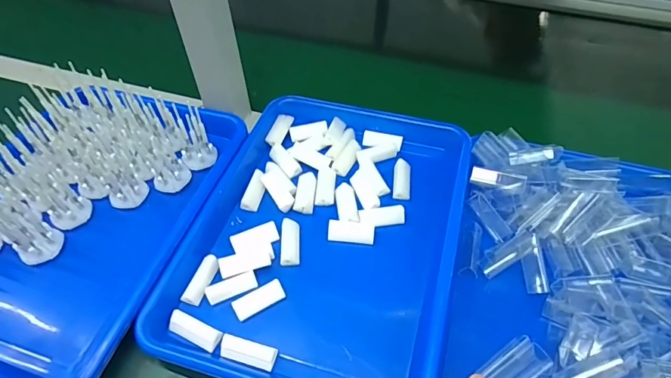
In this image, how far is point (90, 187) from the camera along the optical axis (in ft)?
1.488

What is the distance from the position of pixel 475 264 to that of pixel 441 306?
0.071m

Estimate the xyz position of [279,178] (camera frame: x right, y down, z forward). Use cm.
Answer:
(-6.1, -1.2, 47.0)

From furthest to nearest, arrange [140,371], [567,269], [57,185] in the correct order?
[57,185], [567,269], [140,371]

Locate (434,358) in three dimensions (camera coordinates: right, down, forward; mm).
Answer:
(77, 133, 336)

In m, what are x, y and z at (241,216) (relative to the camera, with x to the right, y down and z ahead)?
(-0.099, 0.029, 0.454)

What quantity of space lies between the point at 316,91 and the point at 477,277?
17.92 inches

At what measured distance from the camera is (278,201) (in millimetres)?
449

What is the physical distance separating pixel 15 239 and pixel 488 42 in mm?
1479

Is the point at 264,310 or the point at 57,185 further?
the point at 57,185

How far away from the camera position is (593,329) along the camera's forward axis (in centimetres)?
36.3

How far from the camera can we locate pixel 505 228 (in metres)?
0.429

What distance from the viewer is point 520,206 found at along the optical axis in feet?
1.427

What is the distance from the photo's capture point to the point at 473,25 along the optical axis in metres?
1.512

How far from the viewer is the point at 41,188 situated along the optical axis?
44.1 cm

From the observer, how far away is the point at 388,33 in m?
1.309

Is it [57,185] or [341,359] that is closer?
[341,359]

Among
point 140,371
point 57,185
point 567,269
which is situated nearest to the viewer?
point 140,371

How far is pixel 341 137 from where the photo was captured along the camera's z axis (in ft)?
1.663

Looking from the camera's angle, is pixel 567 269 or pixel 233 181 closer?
pixel 567 269

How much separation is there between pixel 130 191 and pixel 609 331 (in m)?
0.470

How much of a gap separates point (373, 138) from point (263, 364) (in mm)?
275

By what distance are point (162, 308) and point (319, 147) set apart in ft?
0.781
